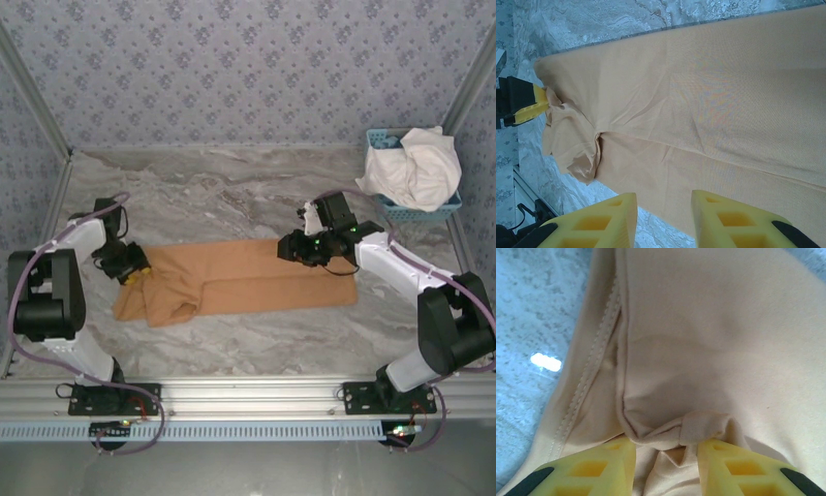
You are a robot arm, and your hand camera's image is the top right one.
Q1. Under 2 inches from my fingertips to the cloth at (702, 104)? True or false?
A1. false

